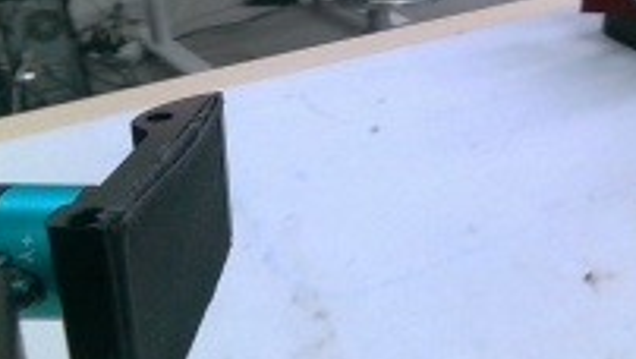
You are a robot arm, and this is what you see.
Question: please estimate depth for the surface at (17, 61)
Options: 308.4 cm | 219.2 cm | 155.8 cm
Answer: 155.8 cm

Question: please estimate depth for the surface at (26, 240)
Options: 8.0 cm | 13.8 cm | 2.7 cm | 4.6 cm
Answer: 8.0 cm

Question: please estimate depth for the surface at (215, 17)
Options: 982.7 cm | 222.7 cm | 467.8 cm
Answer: 222.7 cm

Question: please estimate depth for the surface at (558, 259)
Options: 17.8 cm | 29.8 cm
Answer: 29.8 cm

